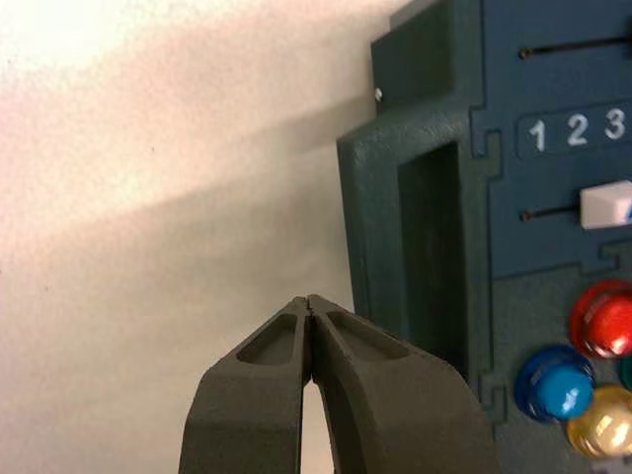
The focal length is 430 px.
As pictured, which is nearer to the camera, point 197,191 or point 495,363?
point 495,363

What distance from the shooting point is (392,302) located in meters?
0.158

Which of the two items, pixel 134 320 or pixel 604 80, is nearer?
pixel 604 80

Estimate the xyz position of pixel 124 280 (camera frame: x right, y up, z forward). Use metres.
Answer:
(-0.102, -0.024, 0.221)

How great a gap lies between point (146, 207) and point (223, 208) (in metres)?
0.040

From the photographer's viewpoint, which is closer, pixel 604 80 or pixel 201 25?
pixel 604 80

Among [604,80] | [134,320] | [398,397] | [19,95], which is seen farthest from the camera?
[134,320]

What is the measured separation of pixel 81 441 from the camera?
23.3 cm

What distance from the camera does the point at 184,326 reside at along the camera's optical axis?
9.18 inches

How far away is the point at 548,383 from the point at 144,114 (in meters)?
0.213

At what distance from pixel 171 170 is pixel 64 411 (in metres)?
0.149

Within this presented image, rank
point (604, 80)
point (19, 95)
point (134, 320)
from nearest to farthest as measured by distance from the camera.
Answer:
point (604, 80), point (19, 95), point (134, 320)

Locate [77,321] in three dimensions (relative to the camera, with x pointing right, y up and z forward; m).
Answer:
(-0.128, -0.046, 0.219)

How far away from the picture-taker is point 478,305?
0.541 ft

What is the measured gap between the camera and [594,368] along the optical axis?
0.183 meters

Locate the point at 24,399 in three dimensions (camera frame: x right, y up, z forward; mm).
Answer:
(-161, -90, 221)

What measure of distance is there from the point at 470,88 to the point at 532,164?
0.036m

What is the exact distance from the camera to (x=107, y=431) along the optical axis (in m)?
0.235

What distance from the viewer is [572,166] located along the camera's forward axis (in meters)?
0.160

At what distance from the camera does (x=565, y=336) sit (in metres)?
0.176

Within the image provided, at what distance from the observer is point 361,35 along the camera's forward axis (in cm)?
22.3

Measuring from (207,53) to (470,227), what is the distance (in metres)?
0.148

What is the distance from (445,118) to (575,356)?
0.355ft
